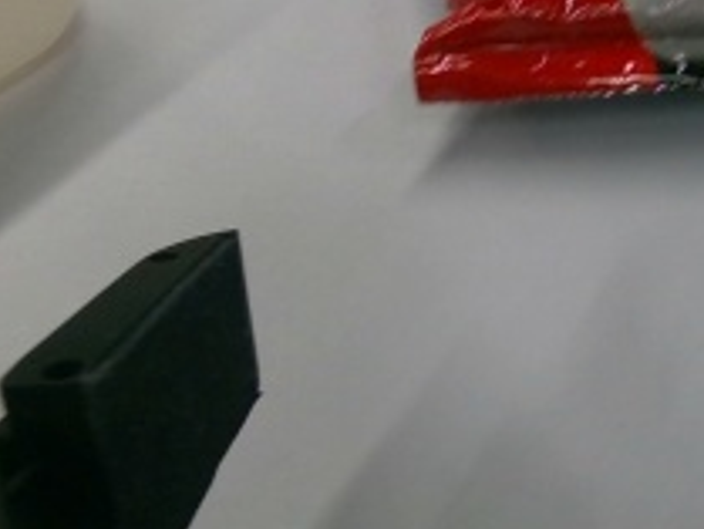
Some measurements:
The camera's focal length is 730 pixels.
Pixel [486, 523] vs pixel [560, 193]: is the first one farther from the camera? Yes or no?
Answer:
No.
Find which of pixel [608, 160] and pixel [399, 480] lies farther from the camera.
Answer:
Pixel [608, 160].
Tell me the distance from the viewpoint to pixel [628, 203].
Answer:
Roughly 0.163 m.
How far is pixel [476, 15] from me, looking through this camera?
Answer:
Roughly 0.153 m.
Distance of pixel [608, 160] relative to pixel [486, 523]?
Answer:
Roughly 0.093 m.
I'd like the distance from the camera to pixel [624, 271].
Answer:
Roughly 0.153 m.
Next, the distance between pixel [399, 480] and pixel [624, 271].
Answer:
Roughly 0.066 m.
